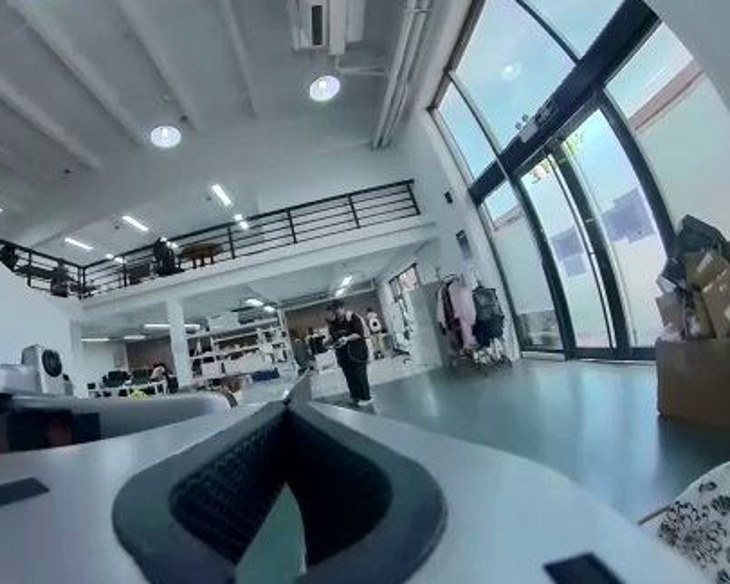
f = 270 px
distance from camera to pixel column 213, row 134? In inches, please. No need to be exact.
Close to 186in.
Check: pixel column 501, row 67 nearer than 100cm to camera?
no
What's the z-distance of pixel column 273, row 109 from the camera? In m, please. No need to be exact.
Approximately 4.77m.
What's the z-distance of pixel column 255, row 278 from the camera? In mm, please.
Roughly 4630mm from the viewpoint.
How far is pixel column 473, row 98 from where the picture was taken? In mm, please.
Somewhere near 3482mm.
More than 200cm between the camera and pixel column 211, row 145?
yes
